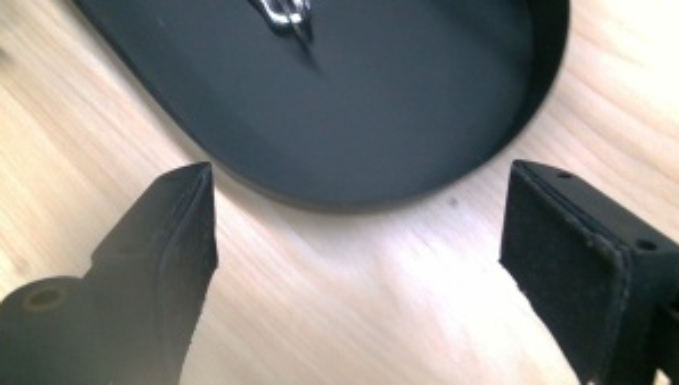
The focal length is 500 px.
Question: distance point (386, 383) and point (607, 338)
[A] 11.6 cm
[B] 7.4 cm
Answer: A

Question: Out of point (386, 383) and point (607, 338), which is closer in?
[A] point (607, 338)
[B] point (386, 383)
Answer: A

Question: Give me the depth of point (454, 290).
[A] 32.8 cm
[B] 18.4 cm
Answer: B

